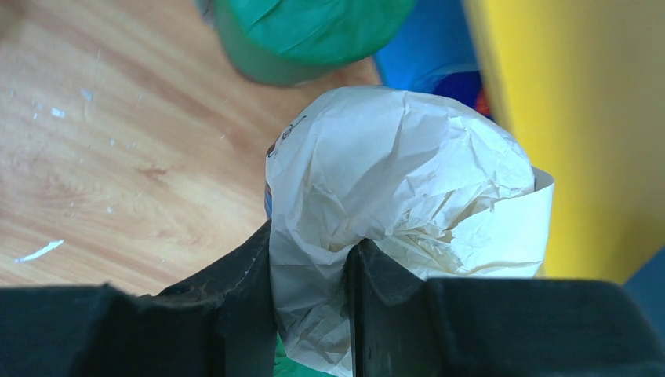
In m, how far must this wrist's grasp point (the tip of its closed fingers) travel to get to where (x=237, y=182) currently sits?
0.174

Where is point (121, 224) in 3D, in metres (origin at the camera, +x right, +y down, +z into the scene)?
(-0.170, 0.031, 0.274)

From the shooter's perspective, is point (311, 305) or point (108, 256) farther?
point (108, 256)

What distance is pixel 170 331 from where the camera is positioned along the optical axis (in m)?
0.050

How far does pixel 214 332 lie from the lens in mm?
65

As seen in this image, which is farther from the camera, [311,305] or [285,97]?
[285,97]

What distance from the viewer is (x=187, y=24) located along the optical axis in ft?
0.858

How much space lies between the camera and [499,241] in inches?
5.19

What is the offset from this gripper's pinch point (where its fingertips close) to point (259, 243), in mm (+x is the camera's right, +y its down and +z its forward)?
(-17, 1, -36)

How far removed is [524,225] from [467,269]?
0.029 m

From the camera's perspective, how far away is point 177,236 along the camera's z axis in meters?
0.293

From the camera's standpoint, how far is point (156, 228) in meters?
0.285

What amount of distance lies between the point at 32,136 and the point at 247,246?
0.233m

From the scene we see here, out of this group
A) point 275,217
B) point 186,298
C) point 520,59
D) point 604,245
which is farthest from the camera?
point 604,245

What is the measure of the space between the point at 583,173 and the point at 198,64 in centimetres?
32.1

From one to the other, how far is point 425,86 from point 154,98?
244 mm

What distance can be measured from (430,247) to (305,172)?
56mm

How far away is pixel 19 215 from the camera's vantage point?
0.246 metres

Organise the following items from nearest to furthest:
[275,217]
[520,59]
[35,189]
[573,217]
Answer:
[275,217], [520,59], [35,189], [573,217]

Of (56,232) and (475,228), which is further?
(56,232)

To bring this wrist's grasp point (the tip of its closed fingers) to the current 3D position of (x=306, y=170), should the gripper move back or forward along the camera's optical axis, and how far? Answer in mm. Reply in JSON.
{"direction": "back", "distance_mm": 34}

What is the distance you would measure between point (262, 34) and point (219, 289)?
0.475 feet

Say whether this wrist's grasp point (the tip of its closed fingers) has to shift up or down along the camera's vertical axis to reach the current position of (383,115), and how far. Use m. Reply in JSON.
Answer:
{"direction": "up", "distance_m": 0.043}

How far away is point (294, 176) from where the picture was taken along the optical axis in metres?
0.115

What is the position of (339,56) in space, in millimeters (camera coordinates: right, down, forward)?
(6, -75, 193)

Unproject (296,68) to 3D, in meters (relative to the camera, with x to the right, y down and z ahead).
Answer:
(-0.020, -0.072, 0.205)

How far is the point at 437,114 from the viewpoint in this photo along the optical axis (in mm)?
123
